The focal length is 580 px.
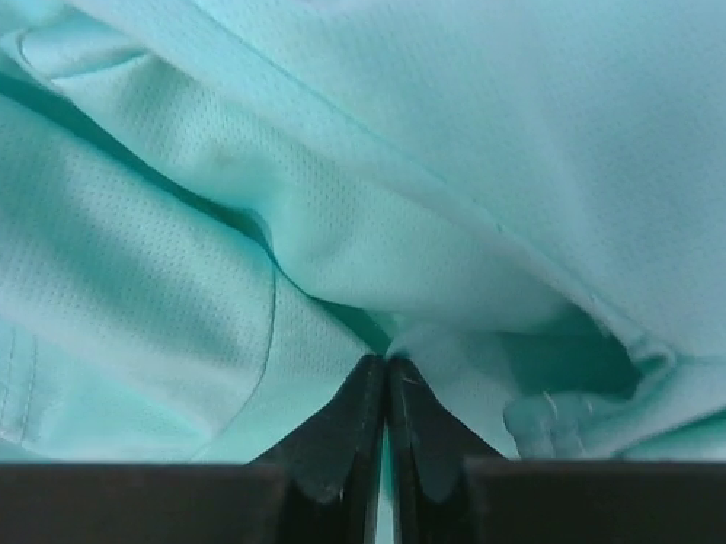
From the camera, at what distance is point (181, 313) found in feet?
0.437

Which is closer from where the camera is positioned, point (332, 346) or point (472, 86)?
point (472, 86)

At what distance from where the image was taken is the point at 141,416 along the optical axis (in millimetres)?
158

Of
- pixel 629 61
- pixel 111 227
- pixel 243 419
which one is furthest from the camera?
pixel 243 419

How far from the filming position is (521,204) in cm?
10.7

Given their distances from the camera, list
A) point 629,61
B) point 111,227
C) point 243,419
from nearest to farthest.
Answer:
point 629,61, point 111,227, point 243,419

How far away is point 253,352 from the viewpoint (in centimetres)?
13.8

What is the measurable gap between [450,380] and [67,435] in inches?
4.37

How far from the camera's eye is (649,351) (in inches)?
4.48

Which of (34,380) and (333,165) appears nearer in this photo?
(333,165)

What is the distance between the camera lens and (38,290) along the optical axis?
0.411ft

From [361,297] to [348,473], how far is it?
0.199 feet

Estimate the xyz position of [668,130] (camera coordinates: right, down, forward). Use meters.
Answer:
(0.055, -0.025, 0.100)

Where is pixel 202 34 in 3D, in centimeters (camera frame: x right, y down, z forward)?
(-2.7, -4.0, 10.1)

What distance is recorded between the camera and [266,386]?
0.143 metres

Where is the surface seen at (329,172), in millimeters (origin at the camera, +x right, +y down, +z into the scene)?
(-7, -20, 117)

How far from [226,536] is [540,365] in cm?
11.6

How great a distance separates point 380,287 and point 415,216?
0.019 metres

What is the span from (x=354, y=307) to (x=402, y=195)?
0.043 m

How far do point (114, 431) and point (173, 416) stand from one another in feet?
0.073

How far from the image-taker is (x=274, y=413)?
0.484 feet

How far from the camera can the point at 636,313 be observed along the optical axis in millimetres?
111
